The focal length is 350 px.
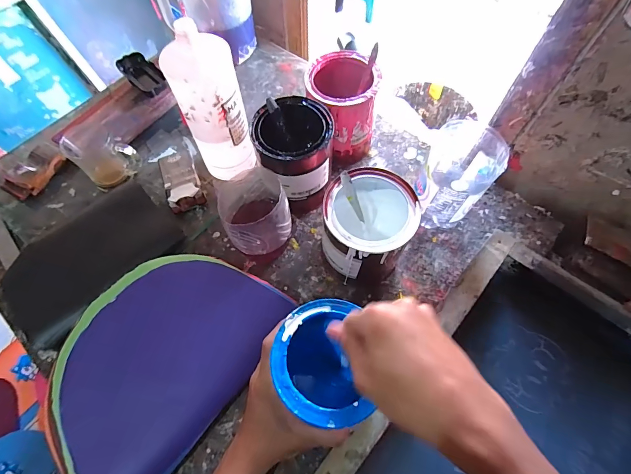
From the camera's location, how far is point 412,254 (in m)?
0.517

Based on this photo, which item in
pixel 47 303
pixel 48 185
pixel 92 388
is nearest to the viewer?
pixel 92 388

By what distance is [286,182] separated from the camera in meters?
0.474

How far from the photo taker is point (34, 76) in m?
1.133

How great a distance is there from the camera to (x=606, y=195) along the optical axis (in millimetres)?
538

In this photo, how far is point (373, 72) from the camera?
48.9 centimetres

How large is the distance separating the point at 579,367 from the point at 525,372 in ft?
0.212

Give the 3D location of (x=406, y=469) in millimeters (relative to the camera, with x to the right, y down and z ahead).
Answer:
(101, 260, 400)

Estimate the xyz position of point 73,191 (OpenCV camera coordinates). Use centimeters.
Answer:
(-40.0, -7.5, 55.5)

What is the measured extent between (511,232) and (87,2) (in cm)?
162.8

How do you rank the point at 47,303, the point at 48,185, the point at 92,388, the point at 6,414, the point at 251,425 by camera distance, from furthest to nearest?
the point at 6,414, the point at 48,185, the point at 47,303, the point at 92,388, the point at 251,425

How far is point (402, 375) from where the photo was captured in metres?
0.237

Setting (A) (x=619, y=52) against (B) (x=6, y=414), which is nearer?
(A) (x=619, y=52)

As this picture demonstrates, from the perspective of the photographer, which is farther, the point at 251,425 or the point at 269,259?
the point at 269,259

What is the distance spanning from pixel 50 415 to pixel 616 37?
0.785 meters

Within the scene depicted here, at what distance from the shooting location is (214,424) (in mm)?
420

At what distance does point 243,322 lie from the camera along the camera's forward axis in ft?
1.490

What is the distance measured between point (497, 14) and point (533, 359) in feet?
6.600

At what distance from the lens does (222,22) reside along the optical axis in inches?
23.58

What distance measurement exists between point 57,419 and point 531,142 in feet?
2.487

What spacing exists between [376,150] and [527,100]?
0.229 meters

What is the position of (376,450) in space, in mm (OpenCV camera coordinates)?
(69, 243, 406)

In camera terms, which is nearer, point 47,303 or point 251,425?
point 251,425
